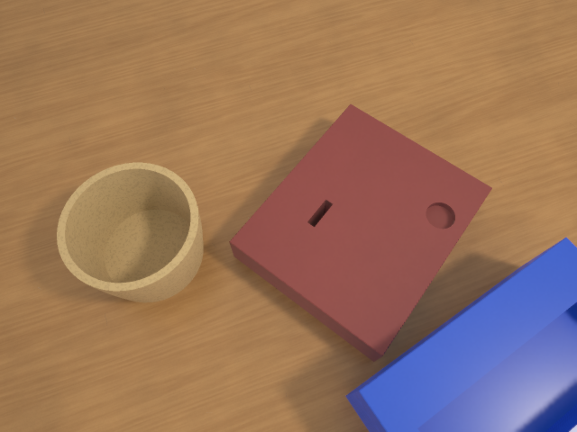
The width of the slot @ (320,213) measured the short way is 0.6 centimetres.
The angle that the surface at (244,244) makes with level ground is 1°.
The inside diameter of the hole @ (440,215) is 2.0 centimetres.
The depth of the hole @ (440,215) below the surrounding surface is 0.5 centimetres.
